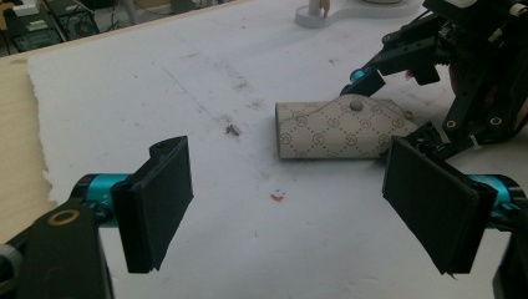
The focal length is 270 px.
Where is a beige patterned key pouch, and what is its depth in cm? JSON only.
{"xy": [341, 127], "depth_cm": 20.3}
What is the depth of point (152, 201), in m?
0.074
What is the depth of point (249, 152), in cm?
22.3
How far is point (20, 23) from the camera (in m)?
1.151
